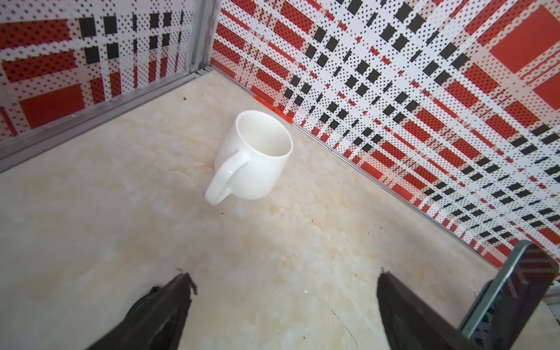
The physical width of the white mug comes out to 0.08 meters.
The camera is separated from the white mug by 0.24 meters.
